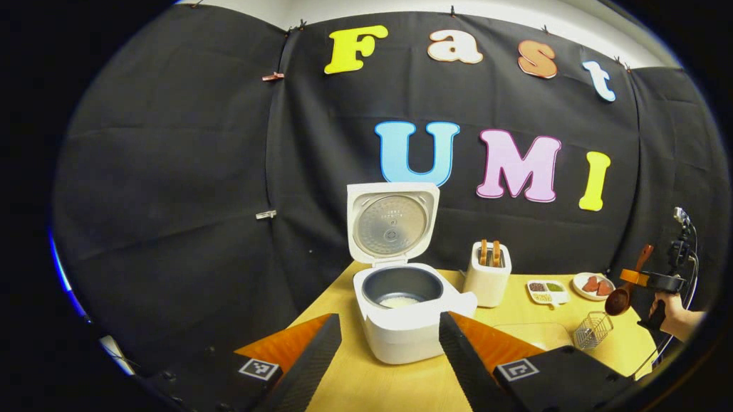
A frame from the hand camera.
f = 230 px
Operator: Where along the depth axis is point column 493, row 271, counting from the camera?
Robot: 55.9 cm.
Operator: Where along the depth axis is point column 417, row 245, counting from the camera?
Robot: 64.7 cm.
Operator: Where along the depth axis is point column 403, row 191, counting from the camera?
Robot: 54.6 cm.
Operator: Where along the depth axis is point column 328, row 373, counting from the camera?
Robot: 38.1 cm.
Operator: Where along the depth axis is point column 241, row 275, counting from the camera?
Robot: 85.5 cm.
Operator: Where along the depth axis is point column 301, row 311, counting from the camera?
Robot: 111.4 cm.
